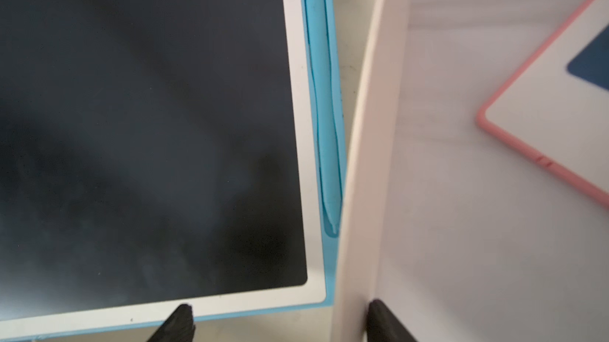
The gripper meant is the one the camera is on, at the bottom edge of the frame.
Tell me which way, left or right, the TCP should go for the tablet located at (562, 111). right
In the gripper's frame of reference, is the tablet located at (562, 111) up or down from the jaws' axis, and how much? 0.07 meters up
how far is the tablet located at (562, 111) in front of gripper along the direction its pointing 0.03 meters
